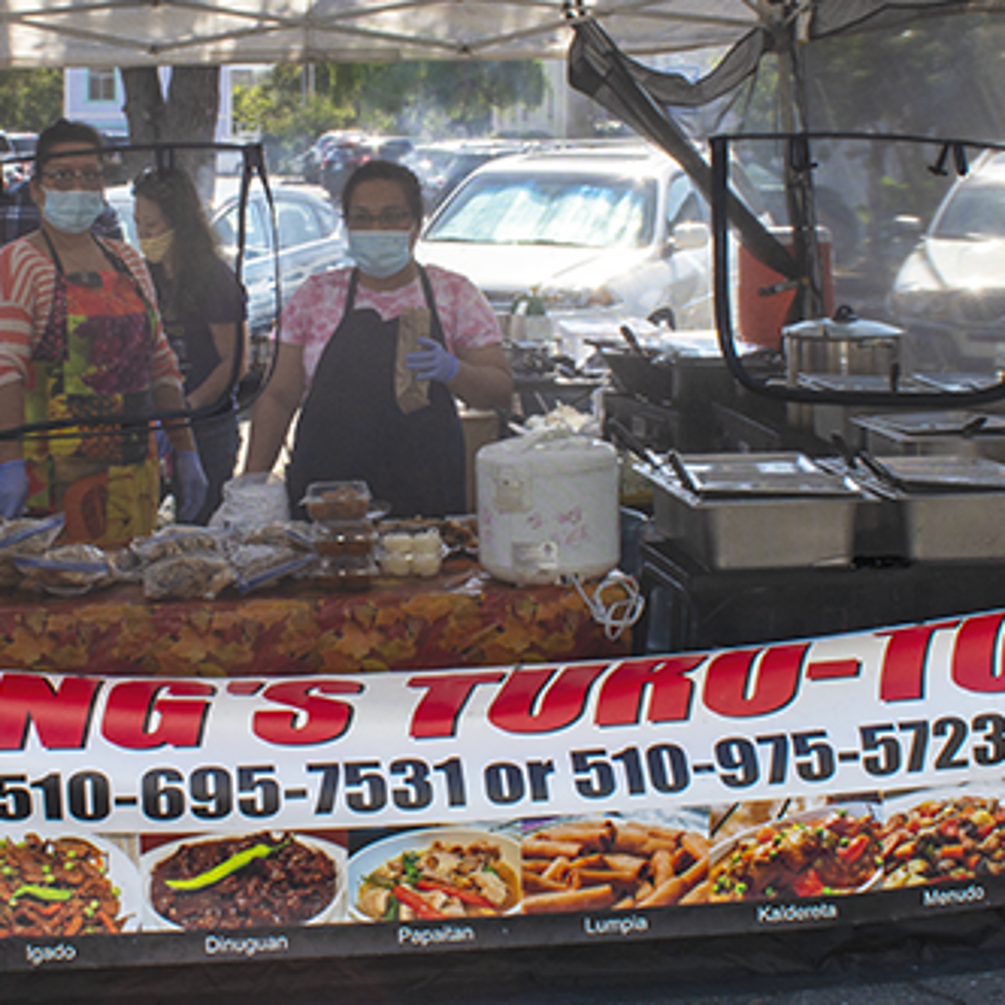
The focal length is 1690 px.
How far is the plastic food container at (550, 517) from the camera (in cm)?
355.1
